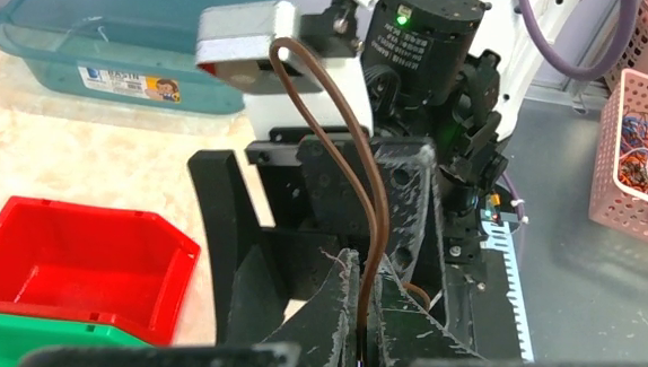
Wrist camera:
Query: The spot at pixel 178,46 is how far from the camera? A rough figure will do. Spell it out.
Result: eighty-one centimetres
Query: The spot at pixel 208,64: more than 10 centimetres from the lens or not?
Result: yes
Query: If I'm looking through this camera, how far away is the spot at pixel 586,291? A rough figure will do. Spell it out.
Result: fifty-eight centimetres
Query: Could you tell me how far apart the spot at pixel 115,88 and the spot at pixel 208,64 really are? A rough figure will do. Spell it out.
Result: fifty-five centimetres
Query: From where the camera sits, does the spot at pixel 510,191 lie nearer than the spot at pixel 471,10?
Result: no
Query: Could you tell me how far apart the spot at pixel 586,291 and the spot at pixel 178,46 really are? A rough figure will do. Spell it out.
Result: seventy centimetres
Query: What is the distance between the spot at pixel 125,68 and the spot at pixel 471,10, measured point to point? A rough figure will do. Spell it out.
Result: fifty-one centimetres
